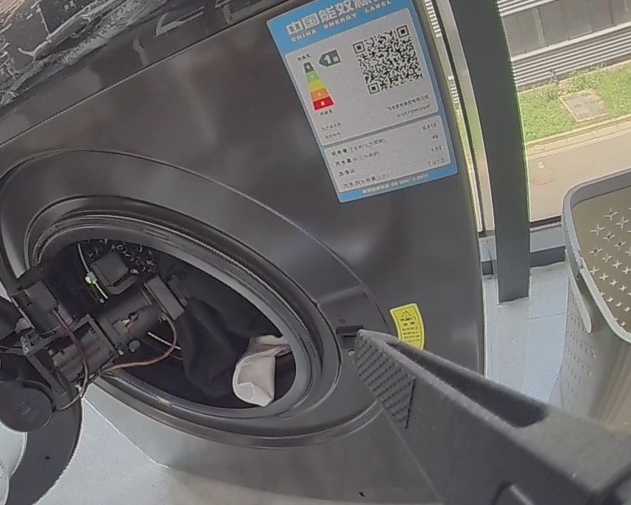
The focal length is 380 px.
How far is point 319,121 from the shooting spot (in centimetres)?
19.3

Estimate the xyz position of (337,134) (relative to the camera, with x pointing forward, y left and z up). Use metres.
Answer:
(0.197, -0.013, 0.060)

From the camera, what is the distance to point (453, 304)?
0.276 m

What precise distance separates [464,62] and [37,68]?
55.0 cm

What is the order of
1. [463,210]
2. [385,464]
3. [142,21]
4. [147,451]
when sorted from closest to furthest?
[142,21]
[463,210]
[385,464]
[147,451]

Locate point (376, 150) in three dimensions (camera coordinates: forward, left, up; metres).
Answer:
(0.202, -0.033, 0.051)

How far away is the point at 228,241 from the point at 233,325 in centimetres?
14.9

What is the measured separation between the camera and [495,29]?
0.483 m

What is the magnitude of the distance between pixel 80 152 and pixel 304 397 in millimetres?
316

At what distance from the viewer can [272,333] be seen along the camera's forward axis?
0.390 meters

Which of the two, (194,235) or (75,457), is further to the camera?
(75,457)

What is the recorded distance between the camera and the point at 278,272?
287mm

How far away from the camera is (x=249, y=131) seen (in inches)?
7.89

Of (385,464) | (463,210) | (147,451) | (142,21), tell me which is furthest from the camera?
(147,451)

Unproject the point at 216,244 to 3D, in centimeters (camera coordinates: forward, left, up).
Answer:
(27.6, 7.1, 0.5)

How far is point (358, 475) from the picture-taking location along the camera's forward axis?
1.740 feet

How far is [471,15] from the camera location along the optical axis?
0.473 m

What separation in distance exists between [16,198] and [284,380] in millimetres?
325

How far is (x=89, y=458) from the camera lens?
791 mm

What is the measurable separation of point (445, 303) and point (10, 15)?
34.3cm

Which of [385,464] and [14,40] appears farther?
[385,464]

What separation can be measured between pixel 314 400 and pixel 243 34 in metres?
0.353

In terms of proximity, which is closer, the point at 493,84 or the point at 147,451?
the point at 493,84
